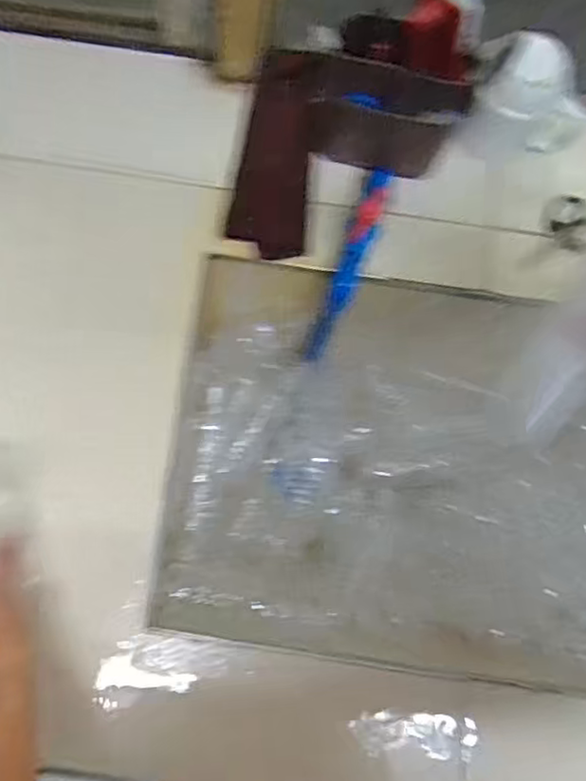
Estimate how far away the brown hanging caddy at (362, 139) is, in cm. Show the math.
Endpoints: (336, 53), (291, 258)
Real span ≈ 22.0 cm
Apparent span = √((336 - 291)² + (258 - 53)²) = 210 px
Focal length ≈ 630 px
Distance from the camera = focal length · real span / apparent span = 630 · 22.0 / 210 = 66.0 cm
